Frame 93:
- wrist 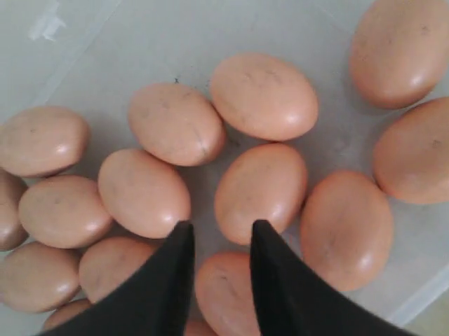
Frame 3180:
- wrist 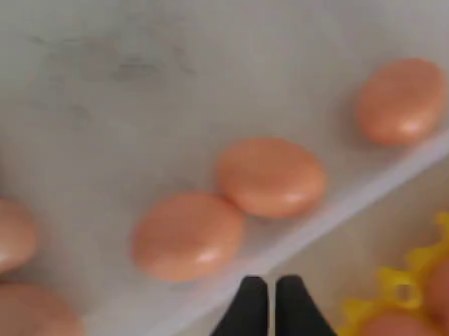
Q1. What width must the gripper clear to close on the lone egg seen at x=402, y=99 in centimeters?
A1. 5.0 centimeters

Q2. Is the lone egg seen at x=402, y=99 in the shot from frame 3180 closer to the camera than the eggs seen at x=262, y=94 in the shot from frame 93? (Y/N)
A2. N

